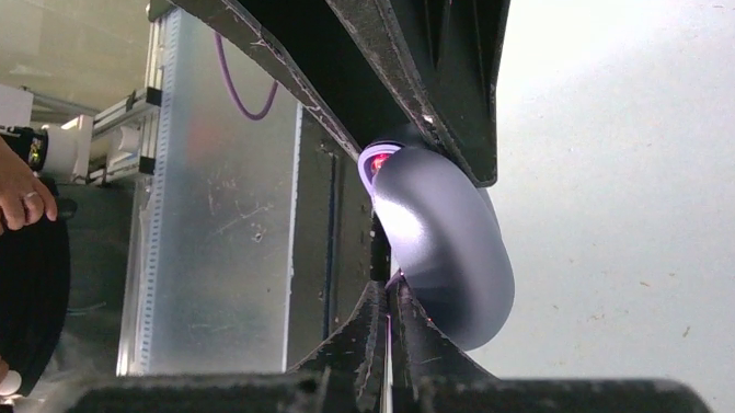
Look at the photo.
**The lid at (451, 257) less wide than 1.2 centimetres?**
no

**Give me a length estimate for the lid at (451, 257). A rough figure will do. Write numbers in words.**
six centimetres

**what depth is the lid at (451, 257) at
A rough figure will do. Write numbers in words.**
twelve centimetres

